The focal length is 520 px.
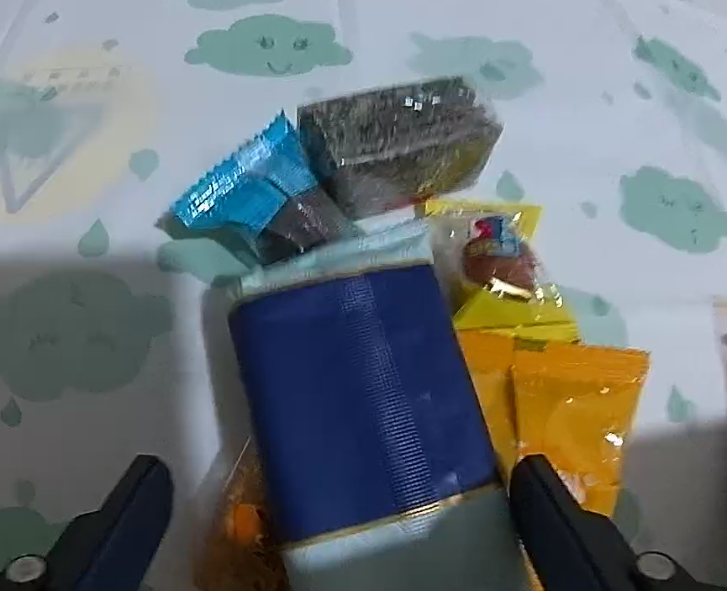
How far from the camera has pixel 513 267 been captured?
15.0 cm

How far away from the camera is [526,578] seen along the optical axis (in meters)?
0.102

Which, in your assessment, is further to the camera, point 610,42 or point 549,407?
point 610,42

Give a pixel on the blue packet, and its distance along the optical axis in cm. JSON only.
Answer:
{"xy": [377, 424], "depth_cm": 11.3}

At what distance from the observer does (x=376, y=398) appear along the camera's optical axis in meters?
0.115

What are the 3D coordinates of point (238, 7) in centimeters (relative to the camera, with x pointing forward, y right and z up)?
(20.9, -5.6, 13.4)

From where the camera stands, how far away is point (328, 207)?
0.480 feet

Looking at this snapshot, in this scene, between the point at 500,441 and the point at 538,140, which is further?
the point at 538,140

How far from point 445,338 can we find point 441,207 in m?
0.069

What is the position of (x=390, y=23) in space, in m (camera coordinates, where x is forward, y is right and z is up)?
(0.217, 0.013, 0.126)

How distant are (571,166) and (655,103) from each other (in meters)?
0.090

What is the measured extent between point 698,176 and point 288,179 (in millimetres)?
203

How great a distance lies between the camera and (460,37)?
0.221 meters

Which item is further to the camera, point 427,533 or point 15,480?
point 15,480

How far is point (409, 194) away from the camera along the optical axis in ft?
0.551

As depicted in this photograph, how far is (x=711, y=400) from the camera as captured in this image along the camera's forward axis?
171mm

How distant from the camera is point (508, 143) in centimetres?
19.8

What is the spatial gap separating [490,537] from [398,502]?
0.075 ft
